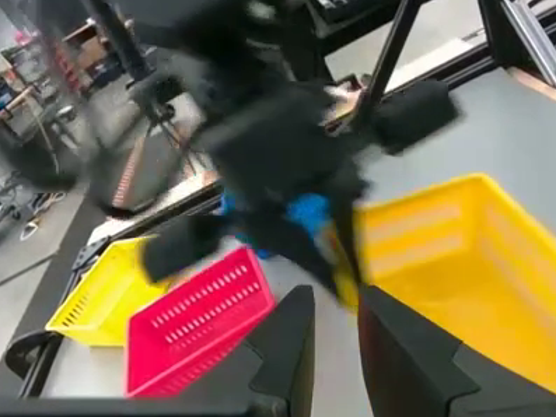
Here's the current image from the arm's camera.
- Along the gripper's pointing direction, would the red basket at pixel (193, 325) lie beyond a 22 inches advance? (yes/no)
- No.
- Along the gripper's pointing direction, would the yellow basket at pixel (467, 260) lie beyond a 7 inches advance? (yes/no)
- Yes.
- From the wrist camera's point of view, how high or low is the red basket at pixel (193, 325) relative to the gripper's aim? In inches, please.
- Down by 9.1 inches.
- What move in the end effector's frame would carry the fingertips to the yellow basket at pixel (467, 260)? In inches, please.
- Right by 5.6 inches, down by 4.4 inches, forward by 10.7 inches.
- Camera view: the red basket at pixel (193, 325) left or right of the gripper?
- Left.
